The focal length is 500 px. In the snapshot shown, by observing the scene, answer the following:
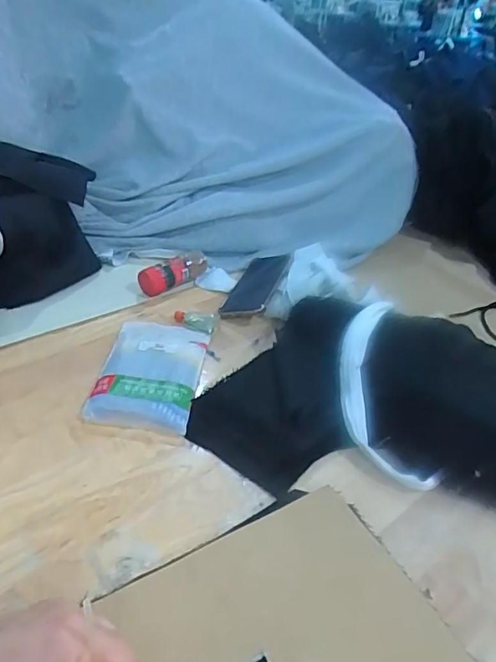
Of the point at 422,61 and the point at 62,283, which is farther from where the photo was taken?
the point at 422,61

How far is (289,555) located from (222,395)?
0.196m

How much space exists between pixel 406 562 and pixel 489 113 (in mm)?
817

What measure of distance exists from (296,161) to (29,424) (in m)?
0.600

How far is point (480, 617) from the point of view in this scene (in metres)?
0.399

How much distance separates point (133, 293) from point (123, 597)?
1.484 feet

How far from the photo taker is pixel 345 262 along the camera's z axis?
84.7cm

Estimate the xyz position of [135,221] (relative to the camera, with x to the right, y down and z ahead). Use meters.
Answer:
(-0.186, -0.181, 0.821)

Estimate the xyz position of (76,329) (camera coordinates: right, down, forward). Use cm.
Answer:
(-22.6, -0.2, 65.6)

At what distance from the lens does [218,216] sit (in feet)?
2.686

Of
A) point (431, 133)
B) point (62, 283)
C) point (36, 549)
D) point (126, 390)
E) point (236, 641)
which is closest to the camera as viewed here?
point (236, 641)

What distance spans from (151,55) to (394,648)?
0.857 meters

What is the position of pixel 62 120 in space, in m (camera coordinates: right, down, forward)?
(-0.353, -0.401, 0.951)

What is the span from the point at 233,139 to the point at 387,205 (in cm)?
29.4

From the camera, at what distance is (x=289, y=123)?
2.849 feet

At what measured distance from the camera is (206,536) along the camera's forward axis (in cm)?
43.6

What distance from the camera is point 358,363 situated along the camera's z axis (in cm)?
55.3

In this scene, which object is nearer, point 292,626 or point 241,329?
point 292,626

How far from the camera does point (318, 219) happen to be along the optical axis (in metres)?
0.862

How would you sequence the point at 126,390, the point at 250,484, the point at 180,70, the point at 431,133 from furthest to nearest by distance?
1. the point at 431,133
2. the point at 180,70
3. the point at 126,390
4. the point at 250,484

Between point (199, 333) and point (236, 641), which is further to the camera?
point (199, 333)

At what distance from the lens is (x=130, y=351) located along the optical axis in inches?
23.79

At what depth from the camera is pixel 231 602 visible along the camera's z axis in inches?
15.02
